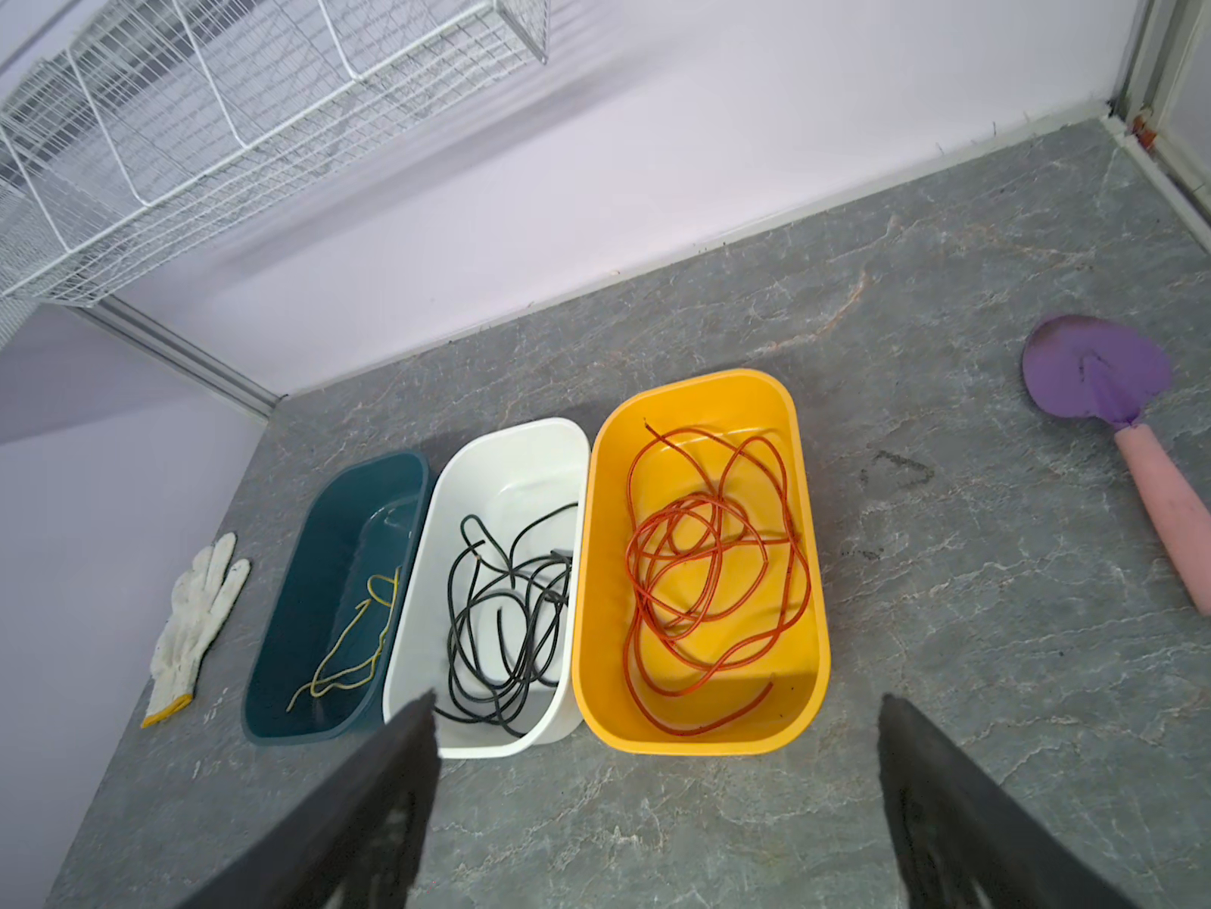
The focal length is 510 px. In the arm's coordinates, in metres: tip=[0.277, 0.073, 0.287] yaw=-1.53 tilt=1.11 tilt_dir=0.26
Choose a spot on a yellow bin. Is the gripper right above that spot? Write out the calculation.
Yellow bin: at (736, 402)
Going straight down, the gripper lands at: (834, 781)
Offset right in the picture ~ -0.025 m
Offset up in the picture ~ 0.243 m
Picture right, in the arm's axes = (cos(yaw), sin(yaw)) = (cos(-1.53), sin(-1.53)) = (0.041, -0.999)
Picture up, in the arm's axes = (-sin(yaw), cos(yaw)) = (0.999, 0.041)
Move = offset right * picture right + offset up * picture up = -0.025 * (0.041, -0.999) + 0.243 * (0.999, 0.041) = (0.242, 0.035) m
Target = tip + move = (0.277, 0.073) + (0.242, 0.035) = (0.519, 0.108) m
Distance to move = sqrt(0.242**2 + 0.035**2) = 0.245 m
Lined up (within 0.02 m)? 0.245 >= 0.02, so no
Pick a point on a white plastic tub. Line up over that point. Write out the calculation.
White plastic tub: at (519, 471)
Going straight down, the gripper lands at: (834, 781)
Offset right in the picture ~ -0.252 m
Offset up in the picture ~ 0.247 m
Picture right, in the arm's axes = (cos(yaw), sin(yaw)) = (cos(-1.53), sin(-1.53)) = (0.041, -0.999)
Picture up, in the arm's axes = (-sin(yaw), cos(yaw)) = (0.999, 0.041)
Move = offset right * picture right + offset up * picture up = -0.252 * (0.041, -0.999) + 0.247 * (0.999, 0.041) = (0.236, 0.262) m
Target = tip + move = (0.277, 0.073) + (0.236, 0.262) = (0.513, 0.335) m
Distance to move = sqrt(0.236**2 + 0.262**2) = 0.353 m
Already lined up (within 0.02 m)? 0.353 >= 0.02, so no
